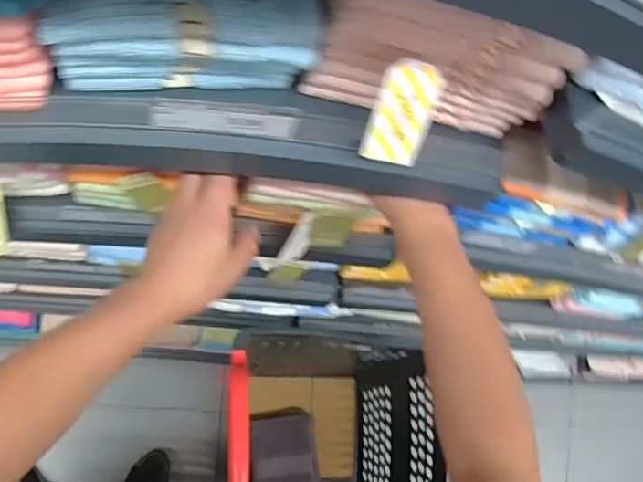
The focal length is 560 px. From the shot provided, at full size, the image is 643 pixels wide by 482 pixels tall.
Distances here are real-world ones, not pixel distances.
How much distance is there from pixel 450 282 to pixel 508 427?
123 millimetres

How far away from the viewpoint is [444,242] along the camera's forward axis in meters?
0.462

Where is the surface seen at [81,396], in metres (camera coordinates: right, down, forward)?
(-0.165, 0.107, 0.351)

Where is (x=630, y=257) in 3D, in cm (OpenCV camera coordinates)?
(46.0, 0.1, 73.6)

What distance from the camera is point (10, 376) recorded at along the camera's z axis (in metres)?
0.322

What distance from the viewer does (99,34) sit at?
0.315m

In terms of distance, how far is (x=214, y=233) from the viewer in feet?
1.430

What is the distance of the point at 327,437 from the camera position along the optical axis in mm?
1493

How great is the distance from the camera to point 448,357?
0.441 metres

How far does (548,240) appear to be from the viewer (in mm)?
663

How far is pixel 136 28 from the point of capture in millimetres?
322

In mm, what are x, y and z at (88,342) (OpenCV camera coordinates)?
(-161, 69, 361)

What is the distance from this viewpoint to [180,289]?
40.8 centimetres
